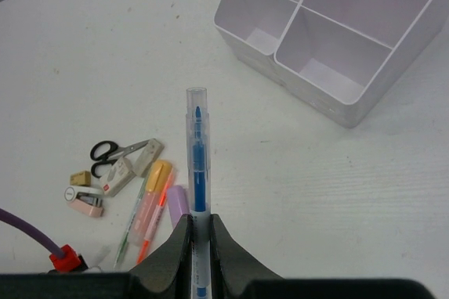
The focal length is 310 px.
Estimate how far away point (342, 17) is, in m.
0.333
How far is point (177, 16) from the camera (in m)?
0.470
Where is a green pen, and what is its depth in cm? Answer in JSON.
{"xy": [122, 248], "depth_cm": 42.3}
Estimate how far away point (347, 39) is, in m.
0.272
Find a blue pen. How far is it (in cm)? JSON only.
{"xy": [197, 117], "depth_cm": 11.9}
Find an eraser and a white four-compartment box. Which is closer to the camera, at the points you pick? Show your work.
Eraser: pixel (152, 150), depth ≈ 42.3 cm
White four-compartment box: pixel (336, 43), depth ≈ 29.0 cm
Depths: 29.0 < 42.3
Closer: white four-compartment box
